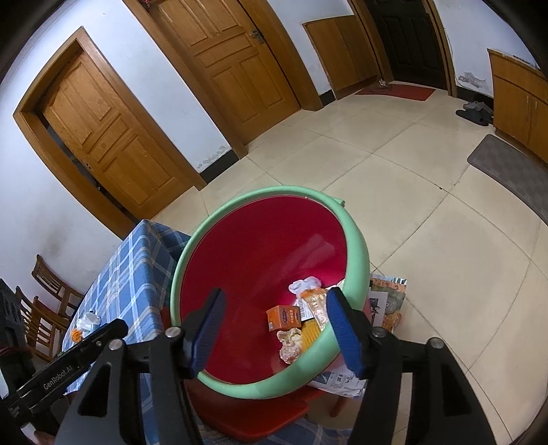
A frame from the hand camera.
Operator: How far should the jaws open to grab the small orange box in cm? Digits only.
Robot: 6.3
